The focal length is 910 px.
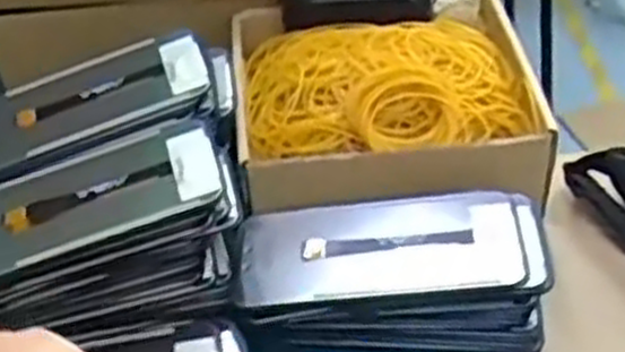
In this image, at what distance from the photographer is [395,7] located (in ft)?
2.13

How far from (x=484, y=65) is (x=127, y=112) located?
24.0 centimetres

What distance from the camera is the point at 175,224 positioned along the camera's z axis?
0.47 meters

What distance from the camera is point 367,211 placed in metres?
0.53

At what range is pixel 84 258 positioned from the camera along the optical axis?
47.1cm

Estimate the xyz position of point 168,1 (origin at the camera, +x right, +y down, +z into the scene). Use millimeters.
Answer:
(-108, -131, 687)

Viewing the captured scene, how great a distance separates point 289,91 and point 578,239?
239 mm

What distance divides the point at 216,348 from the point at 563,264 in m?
0.28

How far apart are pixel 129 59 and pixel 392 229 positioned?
0.20 meters

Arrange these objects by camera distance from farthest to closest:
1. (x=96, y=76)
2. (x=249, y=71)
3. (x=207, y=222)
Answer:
(x=249, y=71), (x=96, y=76), (x=207, y=222)

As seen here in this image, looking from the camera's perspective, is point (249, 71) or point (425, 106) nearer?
point (425, 106)

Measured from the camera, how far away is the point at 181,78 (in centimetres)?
53.6

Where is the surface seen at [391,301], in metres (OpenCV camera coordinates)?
(0.042, 0.067, 0.486)

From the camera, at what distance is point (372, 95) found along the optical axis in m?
0.56

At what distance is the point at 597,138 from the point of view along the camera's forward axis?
1.98 metres

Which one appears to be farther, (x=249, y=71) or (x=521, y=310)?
(x=249, y=71)

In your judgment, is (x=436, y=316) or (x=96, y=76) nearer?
(x=436, y=316)

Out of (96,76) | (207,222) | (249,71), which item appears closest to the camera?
(207,222)

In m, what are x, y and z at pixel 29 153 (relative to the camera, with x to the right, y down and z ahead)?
(-0.163, -0.013, 0.516)

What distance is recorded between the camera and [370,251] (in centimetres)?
50.9

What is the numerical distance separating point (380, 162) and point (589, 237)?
0.20 metres

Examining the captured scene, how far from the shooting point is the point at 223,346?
0.48m

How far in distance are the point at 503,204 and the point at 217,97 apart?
0.585 ft
